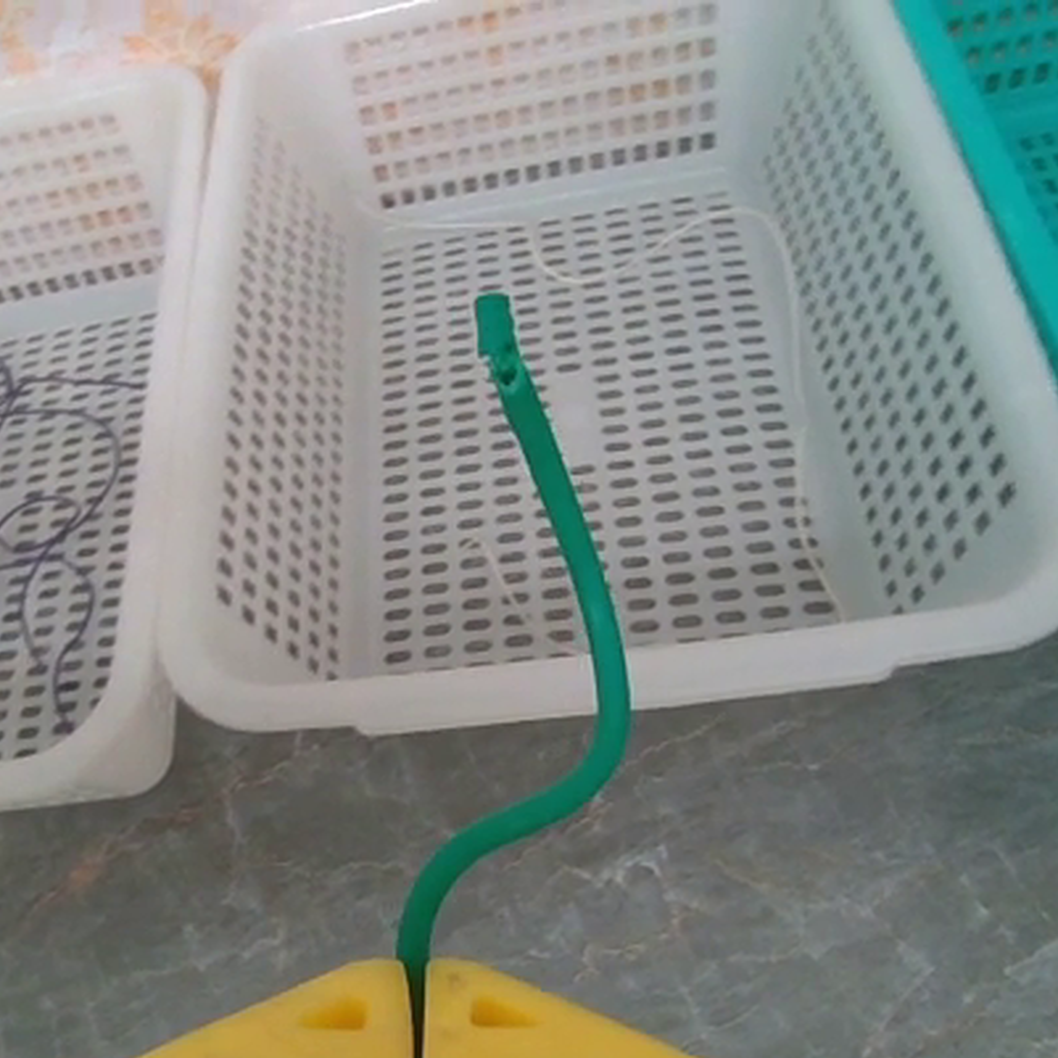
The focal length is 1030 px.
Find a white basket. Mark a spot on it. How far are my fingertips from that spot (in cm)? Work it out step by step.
Where the fingertips would meet: pixel (429, 1012), depth: about 9.3 cm
White basket: pixel (874, 526), depth: about 37.1 cm
Forward = object depth - fingertip depth = 37.1 - 9.3 = 27.8 cm
Right of the fingertips: about 16.2 cm
Down from the fingertips: about -7.1 cm
Total distance = sqrt(forward^2 + right^2 + down^2) = sqrt(27.8^2 + 16.2^2 + (-7.1)^2) = 32.9 cm
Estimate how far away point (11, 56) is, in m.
0.466
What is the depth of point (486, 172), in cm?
50.0
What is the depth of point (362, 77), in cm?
47.0
